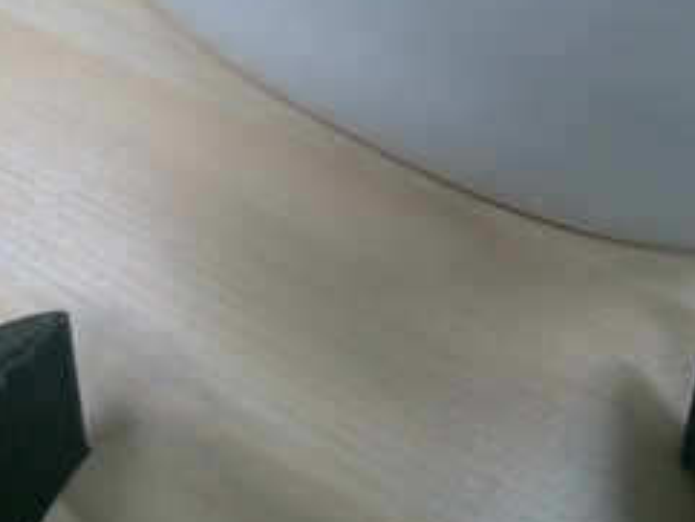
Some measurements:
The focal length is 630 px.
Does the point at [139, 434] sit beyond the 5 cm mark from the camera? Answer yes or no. Yes
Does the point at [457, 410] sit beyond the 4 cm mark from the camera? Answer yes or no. Yes
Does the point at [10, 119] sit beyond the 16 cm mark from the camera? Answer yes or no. No
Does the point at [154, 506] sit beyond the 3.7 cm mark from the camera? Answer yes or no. Yes
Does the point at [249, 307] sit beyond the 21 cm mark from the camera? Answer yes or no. No
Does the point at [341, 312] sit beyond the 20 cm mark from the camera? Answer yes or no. No
